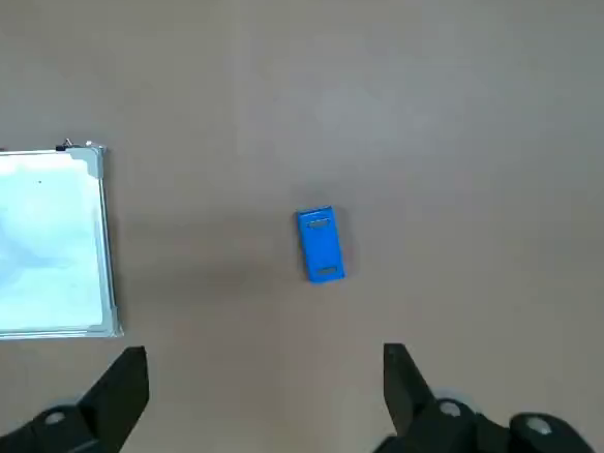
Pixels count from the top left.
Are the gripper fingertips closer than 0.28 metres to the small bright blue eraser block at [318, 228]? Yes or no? no
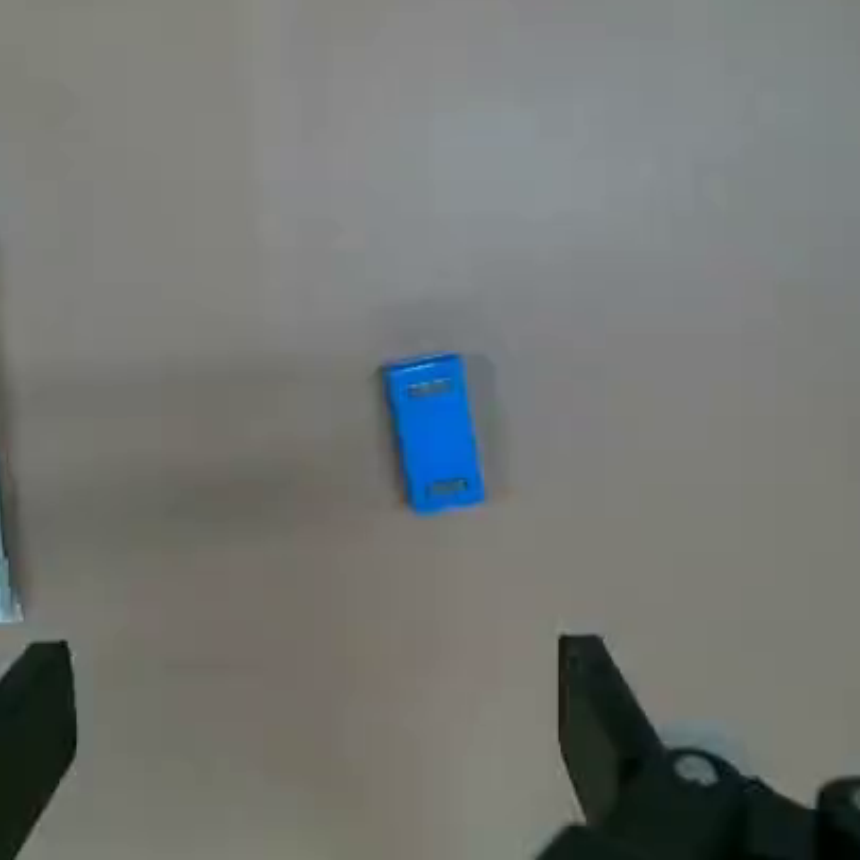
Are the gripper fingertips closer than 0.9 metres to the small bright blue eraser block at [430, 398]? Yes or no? yes
